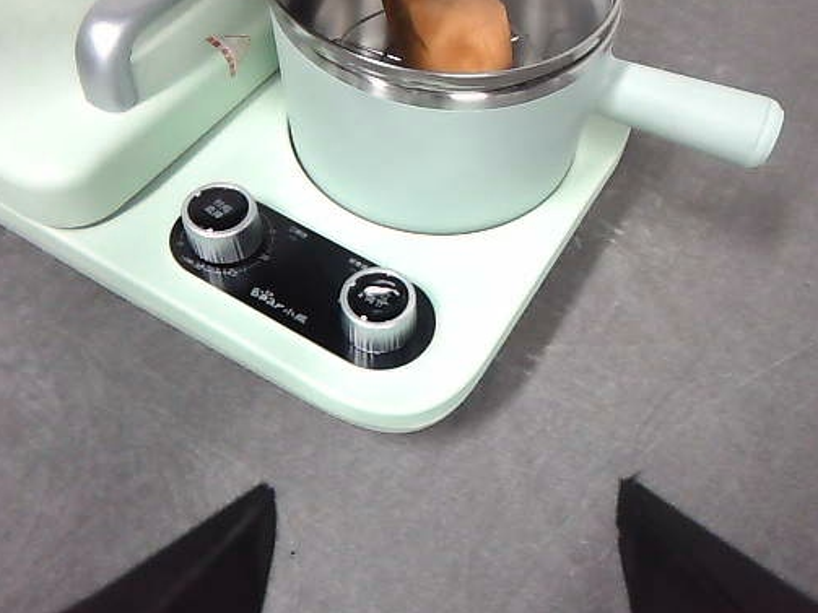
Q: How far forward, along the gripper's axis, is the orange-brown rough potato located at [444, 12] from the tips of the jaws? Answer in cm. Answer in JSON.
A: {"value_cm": 24.7}
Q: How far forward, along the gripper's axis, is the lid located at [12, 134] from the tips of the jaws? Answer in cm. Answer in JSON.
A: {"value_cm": 23.3}
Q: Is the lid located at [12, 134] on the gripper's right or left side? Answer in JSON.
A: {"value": "left"}
